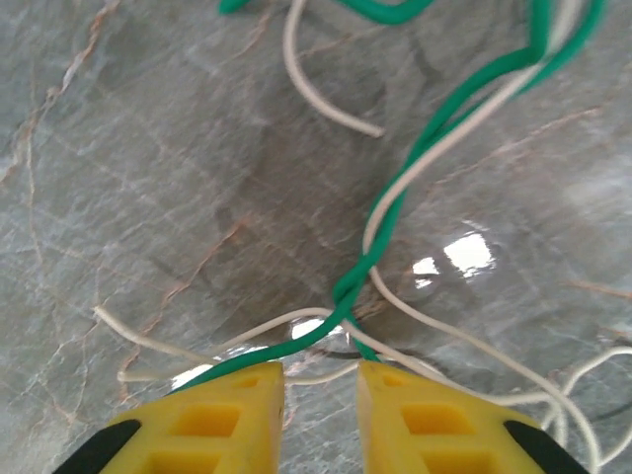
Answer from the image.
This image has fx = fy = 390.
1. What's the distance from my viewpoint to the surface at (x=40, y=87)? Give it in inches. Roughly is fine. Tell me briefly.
The surface at (x=40, y=87) sits 3 inches from the camera.
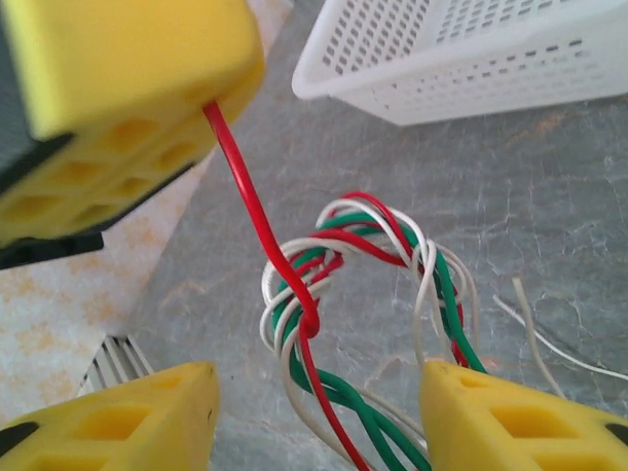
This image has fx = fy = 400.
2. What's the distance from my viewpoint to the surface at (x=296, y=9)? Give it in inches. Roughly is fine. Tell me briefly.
The surface at (x=296, y=9) sits 28 inches from the camera.
